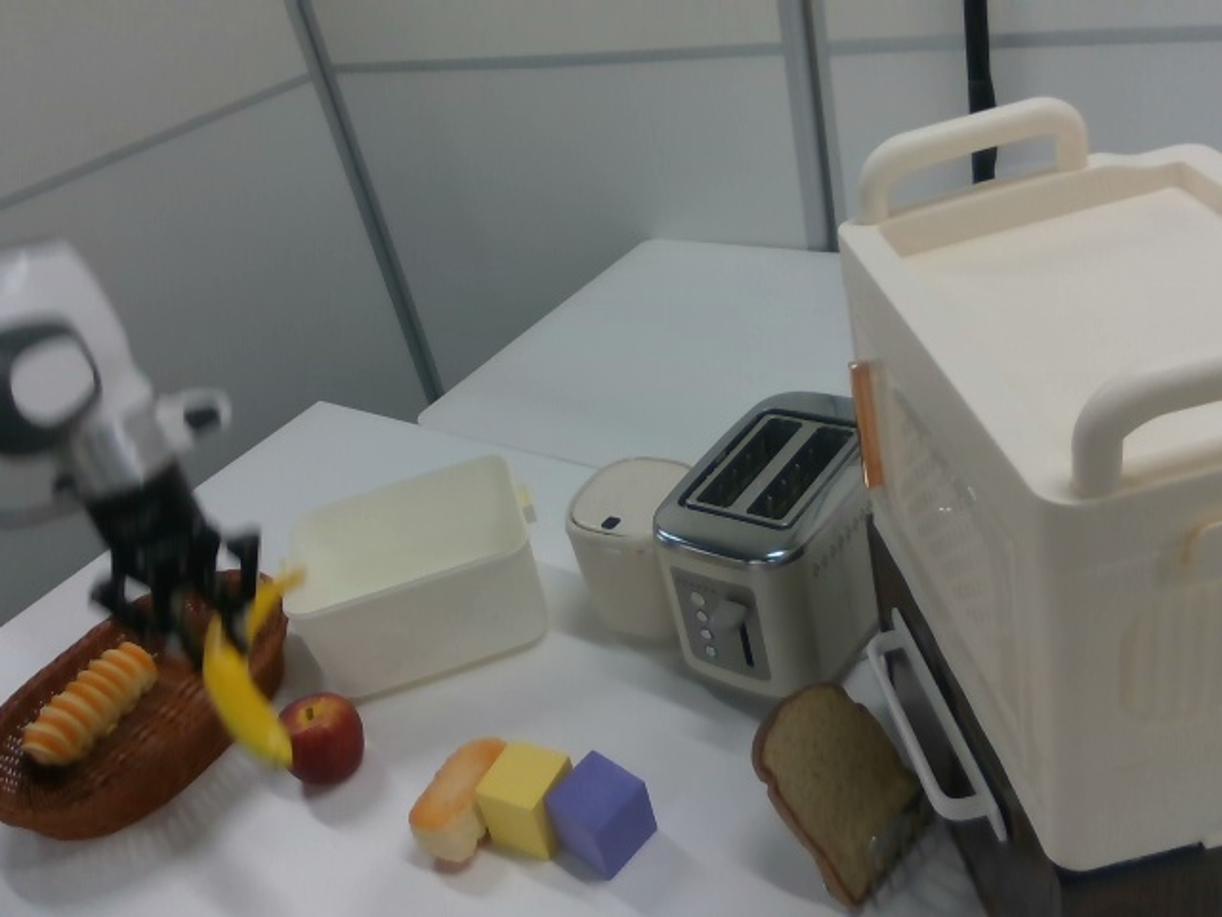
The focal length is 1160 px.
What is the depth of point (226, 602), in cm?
91.4
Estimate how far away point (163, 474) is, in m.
0.86
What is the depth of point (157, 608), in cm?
90.2
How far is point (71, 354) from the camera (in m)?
0.77
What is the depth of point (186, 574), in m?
0.89
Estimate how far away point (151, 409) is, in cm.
84.9
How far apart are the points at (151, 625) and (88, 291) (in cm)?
27.0
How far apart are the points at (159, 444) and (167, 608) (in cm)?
13.8
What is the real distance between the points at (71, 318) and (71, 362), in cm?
4.3
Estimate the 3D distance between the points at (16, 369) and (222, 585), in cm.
25.6
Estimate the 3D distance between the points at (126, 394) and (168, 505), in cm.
8.9
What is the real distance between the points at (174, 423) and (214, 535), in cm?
9.3
